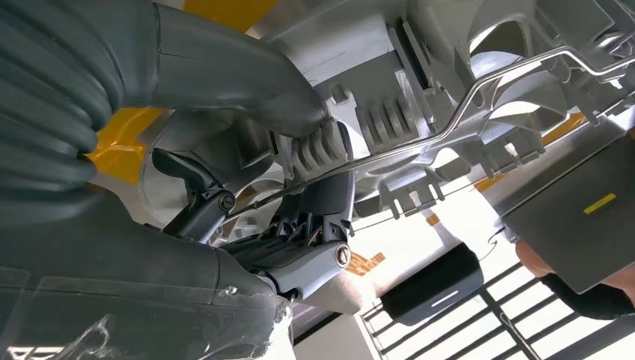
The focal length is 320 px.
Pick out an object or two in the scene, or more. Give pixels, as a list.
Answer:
- wheel cover [464,83]

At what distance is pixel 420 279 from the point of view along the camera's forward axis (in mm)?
725
